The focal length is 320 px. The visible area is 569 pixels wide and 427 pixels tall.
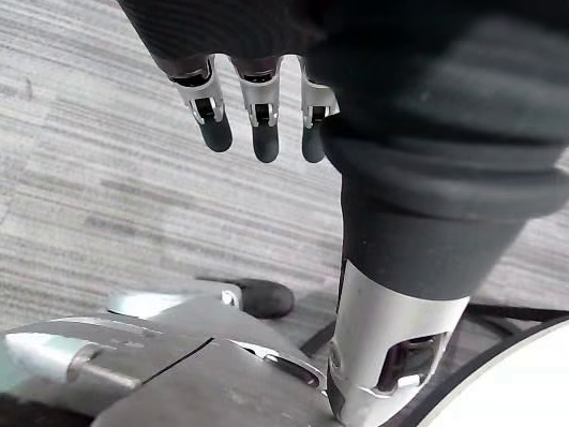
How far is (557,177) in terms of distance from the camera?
57mm

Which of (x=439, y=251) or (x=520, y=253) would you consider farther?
(x=520, y=253)

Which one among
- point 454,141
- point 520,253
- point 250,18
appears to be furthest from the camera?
point 520,253

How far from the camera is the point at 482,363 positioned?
18.4 centimetres

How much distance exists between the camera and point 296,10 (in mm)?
69

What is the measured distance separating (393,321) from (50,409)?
0.077 metres

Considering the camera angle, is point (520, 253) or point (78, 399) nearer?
point (78, 399)

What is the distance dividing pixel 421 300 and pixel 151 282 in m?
0.489

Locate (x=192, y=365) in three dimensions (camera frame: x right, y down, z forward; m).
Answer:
(-0.028, 0.047, 0.098)

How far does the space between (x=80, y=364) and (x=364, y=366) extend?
77 mm

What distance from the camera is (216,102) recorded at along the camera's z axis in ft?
0.579

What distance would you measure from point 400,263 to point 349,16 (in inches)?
1.75

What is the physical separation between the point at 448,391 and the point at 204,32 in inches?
8.21

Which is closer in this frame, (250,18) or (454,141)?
(454,141)

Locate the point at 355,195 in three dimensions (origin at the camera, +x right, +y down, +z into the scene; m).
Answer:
(0.014, -0.004, 0.065)

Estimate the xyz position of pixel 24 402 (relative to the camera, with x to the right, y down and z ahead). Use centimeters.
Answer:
(-5.8, 4.2, 7.1)

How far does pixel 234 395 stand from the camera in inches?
3.38

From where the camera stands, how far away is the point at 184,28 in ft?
0.297

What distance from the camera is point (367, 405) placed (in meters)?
0.080

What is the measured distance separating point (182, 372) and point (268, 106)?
140mm

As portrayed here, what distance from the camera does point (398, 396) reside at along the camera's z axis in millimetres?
77

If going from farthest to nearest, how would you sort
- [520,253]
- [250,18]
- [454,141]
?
[520,253] → [250,18] → [454,141]

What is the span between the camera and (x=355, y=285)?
7.3 centimetres
